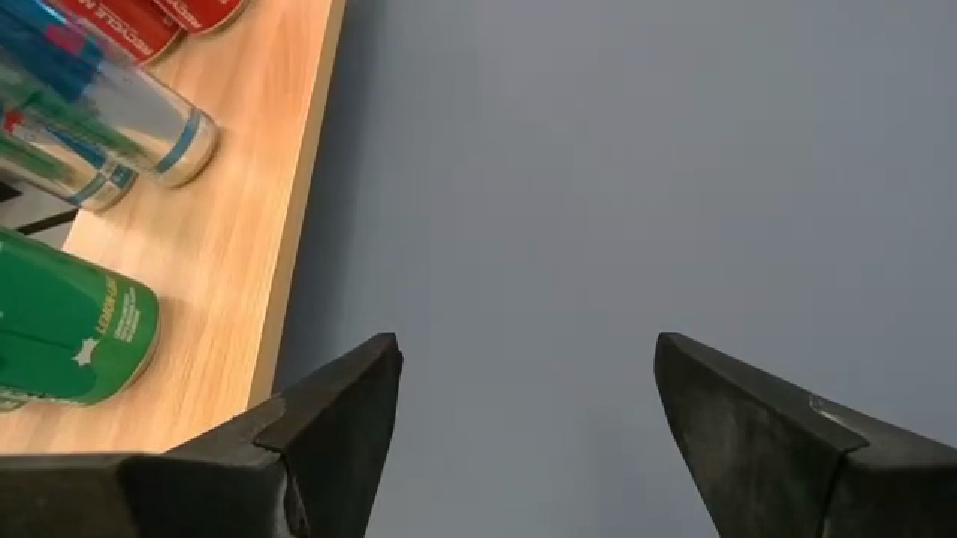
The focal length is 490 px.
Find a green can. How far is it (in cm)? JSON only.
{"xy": [78, 313], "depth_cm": 21.3}
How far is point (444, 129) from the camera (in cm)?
29.3
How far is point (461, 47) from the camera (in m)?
0.322
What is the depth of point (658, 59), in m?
0.254
